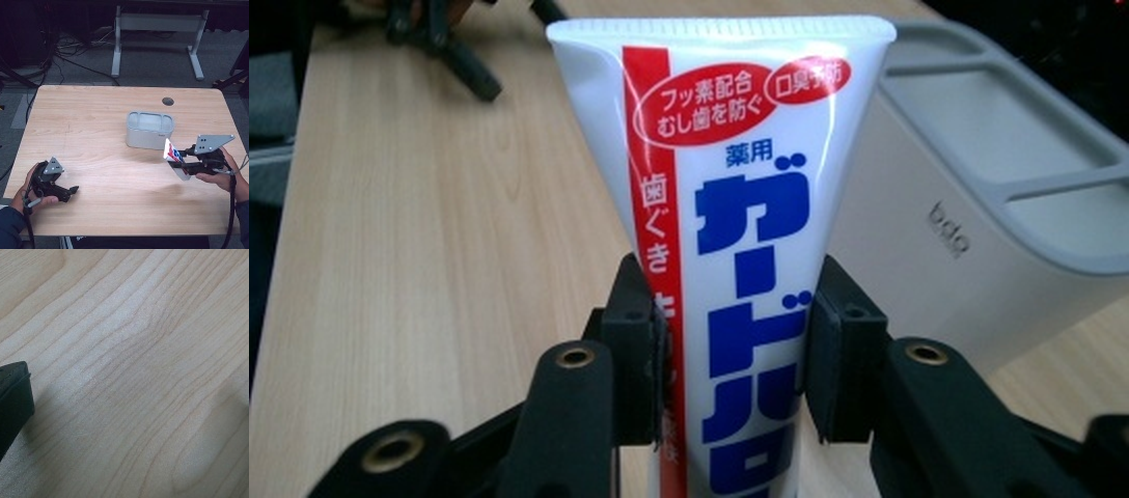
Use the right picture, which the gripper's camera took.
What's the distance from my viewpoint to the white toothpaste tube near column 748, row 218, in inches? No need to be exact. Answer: Around 3 in.
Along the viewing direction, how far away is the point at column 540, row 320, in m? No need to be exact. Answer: About 0.23 m.
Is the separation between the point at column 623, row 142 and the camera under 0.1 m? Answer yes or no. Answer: Yes.
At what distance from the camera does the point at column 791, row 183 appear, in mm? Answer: Its depth is about 73 mm.
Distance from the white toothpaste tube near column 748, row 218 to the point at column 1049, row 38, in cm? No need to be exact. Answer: Around 217 cm, point to point.
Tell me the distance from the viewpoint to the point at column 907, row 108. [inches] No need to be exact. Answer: I'd say 6 in.
